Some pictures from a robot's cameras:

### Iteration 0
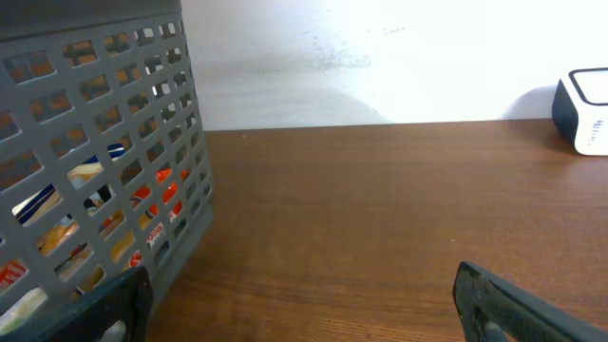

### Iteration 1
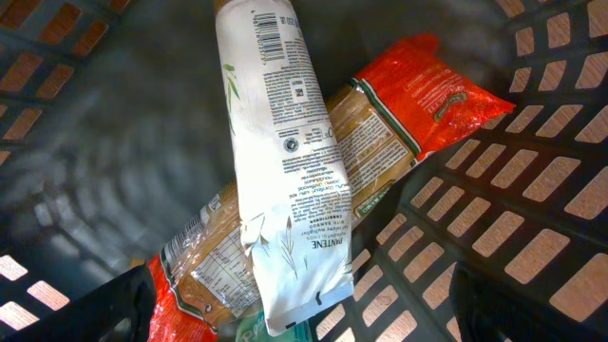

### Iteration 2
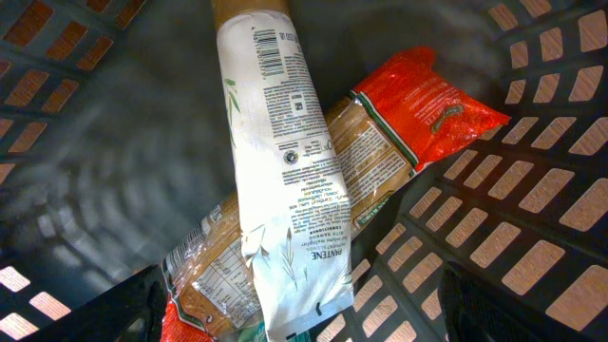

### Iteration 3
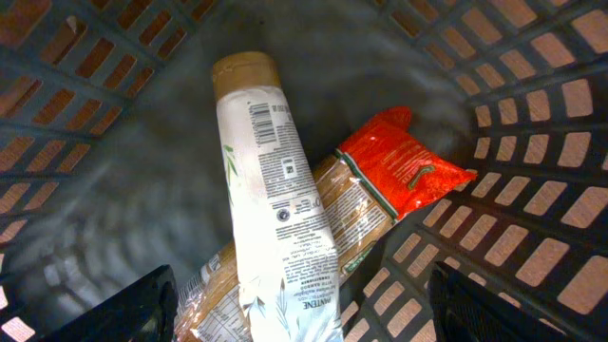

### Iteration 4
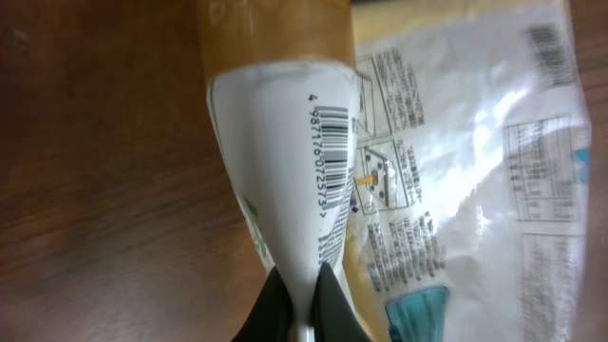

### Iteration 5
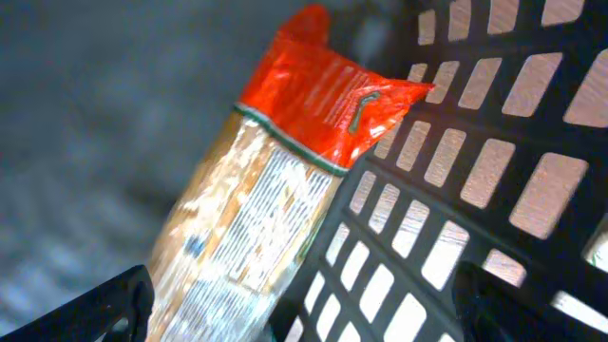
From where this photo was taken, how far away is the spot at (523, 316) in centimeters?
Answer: 6.7
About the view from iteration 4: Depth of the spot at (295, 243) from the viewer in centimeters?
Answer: 8.2
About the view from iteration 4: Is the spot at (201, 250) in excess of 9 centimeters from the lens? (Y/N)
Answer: Y.
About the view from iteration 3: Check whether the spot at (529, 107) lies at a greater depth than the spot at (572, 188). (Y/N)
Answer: Y.
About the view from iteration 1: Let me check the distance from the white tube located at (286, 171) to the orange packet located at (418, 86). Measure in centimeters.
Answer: 9.3
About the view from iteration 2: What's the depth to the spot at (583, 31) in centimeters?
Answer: 16.6
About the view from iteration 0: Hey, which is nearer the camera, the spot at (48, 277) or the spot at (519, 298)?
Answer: spot at (519, 298)
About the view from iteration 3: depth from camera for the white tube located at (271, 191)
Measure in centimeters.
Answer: 19.8
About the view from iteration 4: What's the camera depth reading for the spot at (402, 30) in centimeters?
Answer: 13.5
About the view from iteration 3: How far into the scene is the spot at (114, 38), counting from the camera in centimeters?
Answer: 17.9
